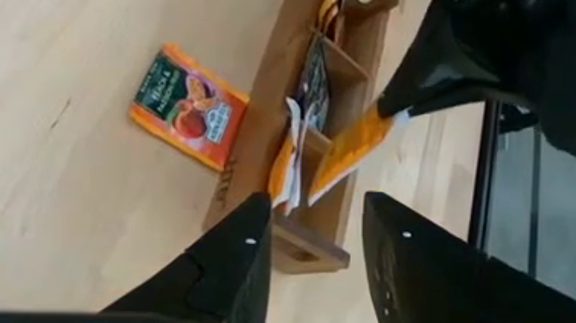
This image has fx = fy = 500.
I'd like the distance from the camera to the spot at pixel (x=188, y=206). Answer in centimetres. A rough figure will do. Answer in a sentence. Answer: The spot at pixel (x=188, y=206) appears at a camera distance of 32 cm.
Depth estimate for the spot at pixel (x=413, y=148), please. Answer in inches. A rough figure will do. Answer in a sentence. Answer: The distance between the lens and the spot at pixel (x=413, y=148) is 20 in.
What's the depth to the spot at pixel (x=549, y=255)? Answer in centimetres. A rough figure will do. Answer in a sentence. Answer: The spot at pixel (x=549, y=255) has a depth from the camera of 240 cm.
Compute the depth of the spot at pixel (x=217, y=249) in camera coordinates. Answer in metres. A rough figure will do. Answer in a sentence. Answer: Seen from the camera, the spot at pixel (x=217, y=249) lies at a depth of 0.08 m.
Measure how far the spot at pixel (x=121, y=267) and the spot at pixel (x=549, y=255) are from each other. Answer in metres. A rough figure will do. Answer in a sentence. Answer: Measured in 3D, the distance from the spot at pixel (x=121, y=267) to the spot at pixel (x=549, y=255) is 2.51 m.
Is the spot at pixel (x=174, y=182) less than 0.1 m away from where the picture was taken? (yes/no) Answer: no
